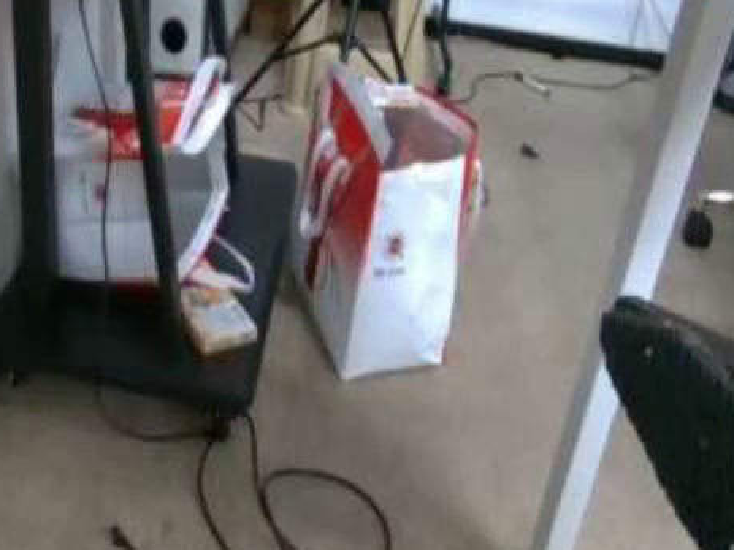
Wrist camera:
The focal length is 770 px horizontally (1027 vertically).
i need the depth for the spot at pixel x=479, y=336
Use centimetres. 148.8
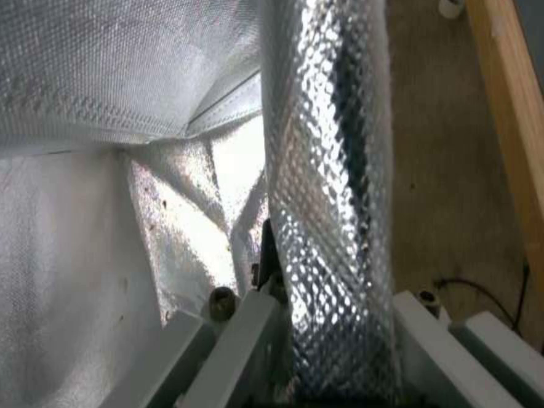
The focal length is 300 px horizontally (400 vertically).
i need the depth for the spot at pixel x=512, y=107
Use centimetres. 20.1
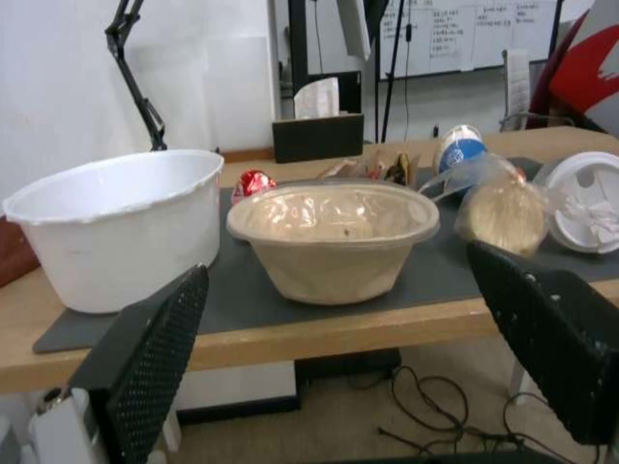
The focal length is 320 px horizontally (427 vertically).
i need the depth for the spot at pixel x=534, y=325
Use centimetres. 8.2
